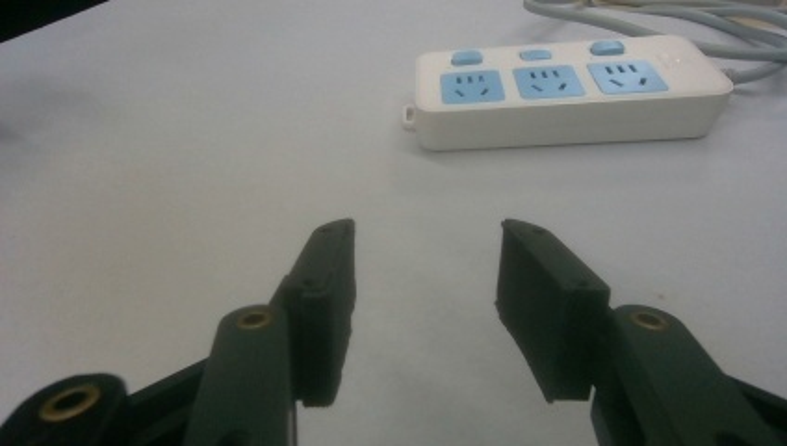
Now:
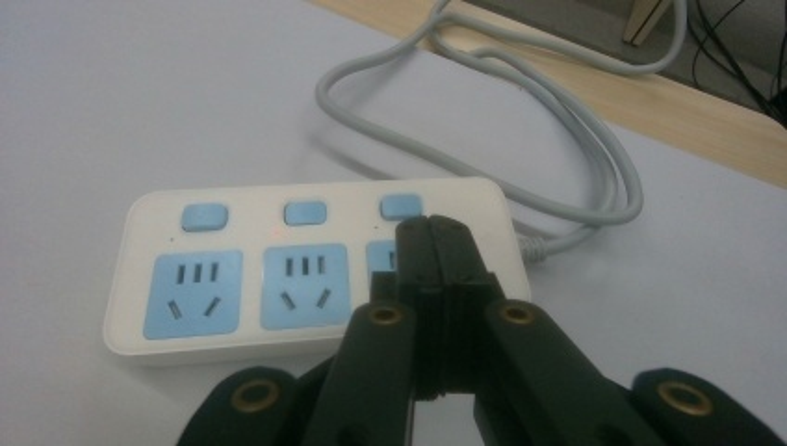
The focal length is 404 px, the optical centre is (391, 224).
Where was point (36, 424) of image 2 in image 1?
[361, 175]
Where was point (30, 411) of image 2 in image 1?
[356, 170]
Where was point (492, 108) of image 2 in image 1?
[658, 29]
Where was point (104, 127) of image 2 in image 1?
[370, 53]
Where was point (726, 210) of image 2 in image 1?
out of view
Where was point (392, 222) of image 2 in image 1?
[602, 55]
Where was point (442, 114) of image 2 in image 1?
[615, 35]
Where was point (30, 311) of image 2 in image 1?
[345, 129]
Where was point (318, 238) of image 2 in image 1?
[549, 63]
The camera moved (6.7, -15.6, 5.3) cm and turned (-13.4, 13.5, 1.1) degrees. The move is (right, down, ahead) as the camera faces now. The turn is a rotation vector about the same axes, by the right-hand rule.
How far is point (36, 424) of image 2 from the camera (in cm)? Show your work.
In image 1: (361, 175)
Lens distortion: small
With the camera's turn undone = (361, 175) rotated by (13.4, -13.5, -1.1) degrees = (254, 71)
Disparity in y = 71 - 424 = -353 px
Pixels from centre = 71 - 224 = -153 px
Depth = (focal length × move down - pixels from centre × move ahead) / disparity = (404 × (-15.6) - (-153) × 5.3) / (-353) = (-6302.4 - (-810.9)) / (-353) = -5491.5 / (-353) = 15.6 cm
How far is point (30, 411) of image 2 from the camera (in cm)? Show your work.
In image 1: (356, 170)
Lens distortion: small
With the camera's turn undone = (356, 170) rotated by (13.4, -13.5, -1.1) degrees = (248, 64)
Disparity in y = 64 - 411 = -347 px
Pixels from centre = 64 - 224 = -160 px
Depth = (focal length × move down - pixels from centre × move ahead) / disparity = (404 × (-15.6) - (-160) × 5.3) / (-347) = (-6302.4 - (-848)) / (-347) = -5454.4 / (-347) = 15.7 cm
